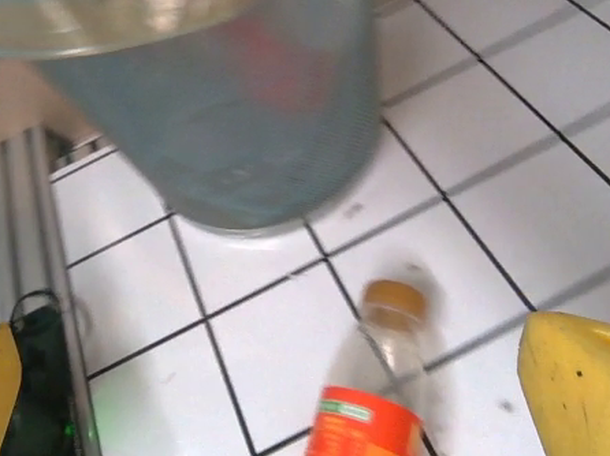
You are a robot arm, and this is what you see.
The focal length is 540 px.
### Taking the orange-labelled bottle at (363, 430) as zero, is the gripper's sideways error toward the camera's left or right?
Left

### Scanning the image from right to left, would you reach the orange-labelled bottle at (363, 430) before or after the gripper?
Before

